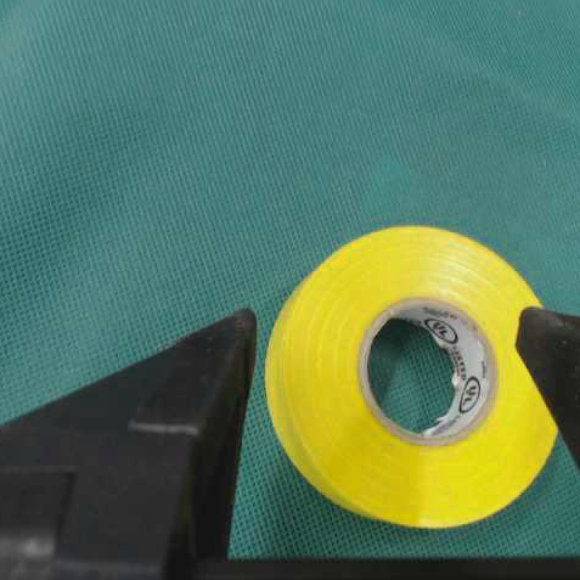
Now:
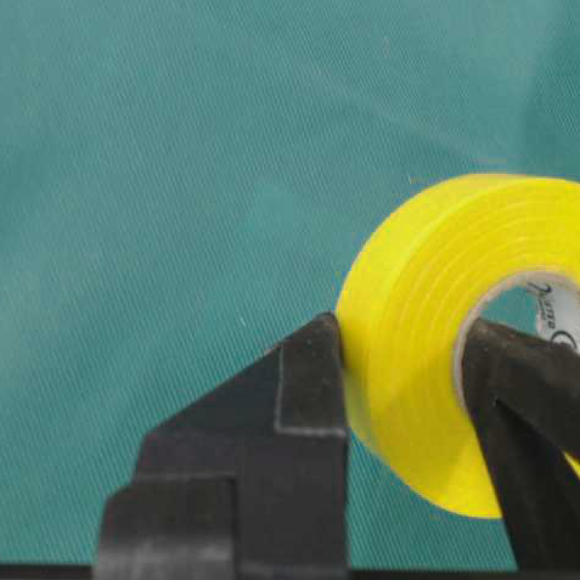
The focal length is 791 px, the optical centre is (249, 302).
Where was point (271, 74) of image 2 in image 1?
[397, 43]
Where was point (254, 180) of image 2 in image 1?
[375, 155]
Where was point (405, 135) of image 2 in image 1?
[540, 115]
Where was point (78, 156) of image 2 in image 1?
[188, 119]
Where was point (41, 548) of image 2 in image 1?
hidden
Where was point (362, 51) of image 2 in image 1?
[496, 23]
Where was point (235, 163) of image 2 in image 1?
[355, 135]
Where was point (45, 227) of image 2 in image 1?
[150, 193]
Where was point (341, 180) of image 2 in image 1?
[469, 160]
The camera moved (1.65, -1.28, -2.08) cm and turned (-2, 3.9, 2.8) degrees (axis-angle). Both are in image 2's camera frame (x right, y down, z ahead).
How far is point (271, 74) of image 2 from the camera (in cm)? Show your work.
In image 1: (397, 43)
Lens distortion: small
Without the rotation = (397, 43) rotated by (2, -3.9, -2.8) degrees = (330, 9)
Shift in y = 9 - 74 = -65 px
Pixels from centre = 9 - 302 = -293 px
Depth = (focal length × move down - pixels from centre × move ahead) / shift = (791 × (-1.28) - (-293) × (-2.08)) / (-65) = (-1012.48 - 609.44) / (-65) = -1621.92 / (-65) = 25.0 cm
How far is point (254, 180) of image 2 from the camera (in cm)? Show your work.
In image 1: (375, 155)
Lens distortion: small
Without the rotation = (375, 155) rotated by (2, -3.9, -2.8) degrees = (313, 123)
Shift in x = 313 - 254 = 59 px
Pixels from centre = 313 - 249 = 64 px
Depth = (focal length × move right - pixels from centre × move ahead) / shift = (791 × 1.65 - 64 × (-2.08)) / 59 = (1305.15 - (-133.12)) / 59 = 1438.27 / 59 = 24.4 cm
